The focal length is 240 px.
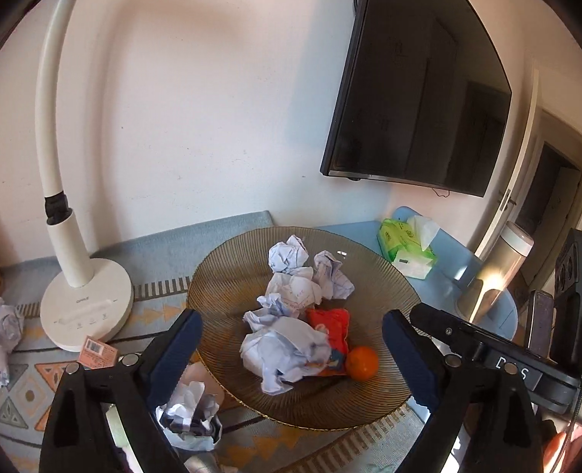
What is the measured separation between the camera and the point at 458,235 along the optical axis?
3.807 feet

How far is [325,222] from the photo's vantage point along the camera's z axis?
0.513 meters

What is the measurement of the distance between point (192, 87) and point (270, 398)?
36.1 cm

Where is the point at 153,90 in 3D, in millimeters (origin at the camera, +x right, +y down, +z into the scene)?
(-174, -188, 217)

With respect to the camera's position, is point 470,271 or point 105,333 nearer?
point 105,333

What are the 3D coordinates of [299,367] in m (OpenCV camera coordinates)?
(0.007, 0.111, 0.177)

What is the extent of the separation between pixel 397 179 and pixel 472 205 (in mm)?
1062

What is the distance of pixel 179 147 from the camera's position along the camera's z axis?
0.281m

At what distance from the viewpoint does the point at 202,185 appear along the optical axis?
1.089ft

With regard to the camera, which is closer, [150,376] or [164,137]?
[150,376]

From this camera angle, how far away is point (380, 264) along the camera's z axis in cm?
30.9

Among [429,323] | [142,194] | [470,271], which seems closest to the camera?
[429,323]

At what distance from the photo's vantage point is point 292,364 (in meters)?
0.175

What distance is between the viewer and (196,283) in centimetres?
21.9

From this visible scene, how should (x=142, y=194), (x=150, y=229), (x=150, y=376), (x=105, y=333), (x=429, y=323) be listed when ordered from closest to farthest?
(x=150, y=376)
(x=429, y=323)
(x=105, y=333)
(x=142, y=194)
(x=150, y=229)

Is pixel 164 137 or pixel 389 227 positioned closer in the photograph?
pixel 164 137

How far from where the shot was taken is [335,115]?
271mm

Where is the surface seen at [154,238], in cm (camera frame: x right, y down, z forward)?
(-21.7, 0.2, 32.8)

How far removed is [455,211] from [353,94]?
0.961 m

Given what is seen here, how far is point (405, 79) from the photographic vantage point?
0.881 feet

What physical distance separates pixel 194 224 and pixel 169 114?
181 millimetres

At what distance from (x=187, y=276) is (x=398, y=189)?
55.1cm

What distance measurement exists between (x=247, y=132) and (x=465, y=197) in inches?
42.48
